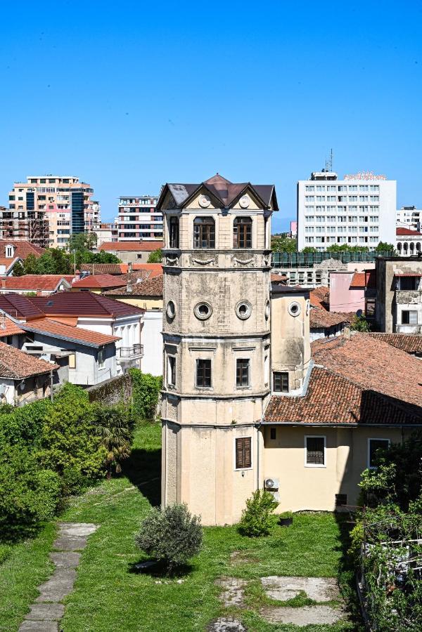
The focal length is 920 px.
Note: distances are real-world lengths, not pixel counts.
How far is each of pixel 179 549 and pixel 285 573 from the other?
409 cm

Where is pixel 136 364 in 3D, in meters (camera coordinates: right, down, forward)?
(-5.55, 3.57, 68.38)

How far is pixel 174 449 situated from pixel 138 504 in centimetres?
409

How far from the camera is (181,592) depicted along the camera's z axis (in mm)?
32188

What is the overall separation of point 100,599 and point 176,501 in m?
8.74

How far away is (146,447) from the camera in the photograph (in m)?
53.2

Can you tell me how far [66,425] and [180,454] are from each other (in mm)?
7947

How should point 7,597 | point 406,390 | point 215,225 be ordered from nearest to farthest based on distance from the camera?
point 7,597, point 215,225, point 406,390

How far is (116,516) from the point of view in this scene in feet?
133

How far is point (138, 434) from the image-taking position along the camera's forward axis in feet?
188

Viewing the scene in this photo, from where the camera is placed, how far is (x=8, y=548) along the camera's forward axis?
120 feet

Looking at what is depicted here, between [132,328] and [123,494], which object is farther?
[132,328]

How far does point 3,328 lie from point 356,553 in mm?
31500

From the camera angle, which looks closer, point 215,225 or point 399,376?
point 215,225

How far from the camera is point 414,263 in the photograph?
75250mm

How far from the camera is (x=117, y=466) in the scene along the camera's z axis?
46750mm

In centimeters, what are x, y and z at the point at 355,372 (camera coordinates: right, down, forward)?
(740, 290, 4728)

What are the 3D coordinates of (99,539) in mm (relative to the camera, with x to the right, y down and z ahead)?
(-4552, 9147, 37688)

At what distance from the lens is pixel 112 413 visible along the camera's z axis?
156 ft

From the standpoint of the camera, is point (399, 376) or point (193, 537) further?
point (399, 376)

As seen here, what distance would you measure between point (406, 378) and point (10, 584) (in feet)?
85.3

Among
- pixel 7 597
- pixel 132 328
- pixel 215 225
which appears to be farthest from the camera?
pixel 132 328

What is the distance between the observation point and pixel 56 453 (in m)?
44.4
